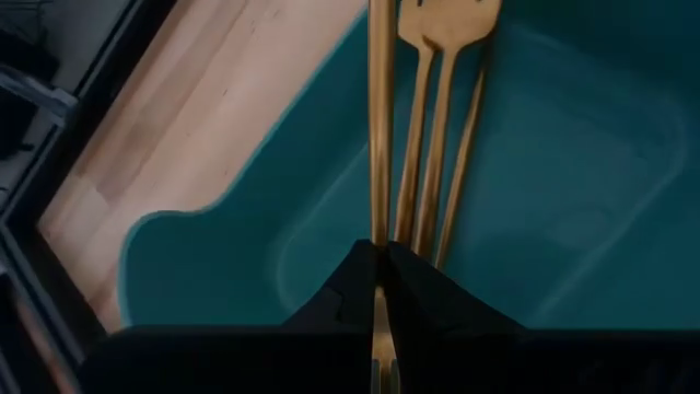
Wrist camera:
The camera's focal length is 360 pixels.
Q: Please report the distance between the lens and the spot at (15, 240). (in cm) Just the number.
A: 25.1
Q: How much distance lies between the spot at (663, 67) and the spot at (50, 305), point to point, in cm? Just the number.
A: 34.4
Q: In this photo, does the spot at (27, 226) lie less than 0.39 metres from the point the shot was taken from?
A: yes
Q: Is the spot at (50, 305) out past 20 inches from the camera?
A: no
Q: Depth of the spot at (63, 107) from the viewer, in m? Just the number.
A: 0.248
